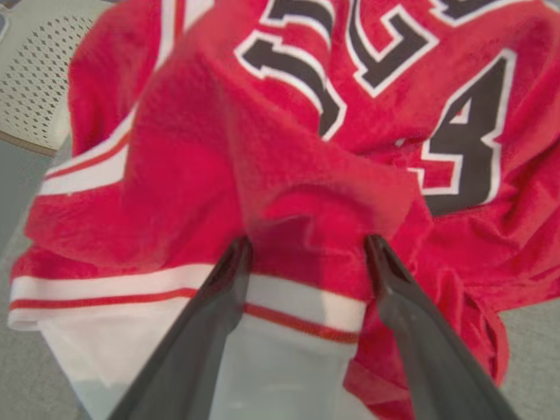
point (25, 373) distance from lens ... 14 centimeters.
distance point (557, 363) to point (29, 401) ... 25 centimeters.
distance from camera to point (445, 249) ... 11 centimeters.
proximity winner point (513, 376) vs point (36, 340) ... Point (513, 376).
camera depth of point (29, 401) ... 14 centimeters.
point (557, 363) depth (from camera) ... 12 centimeters.
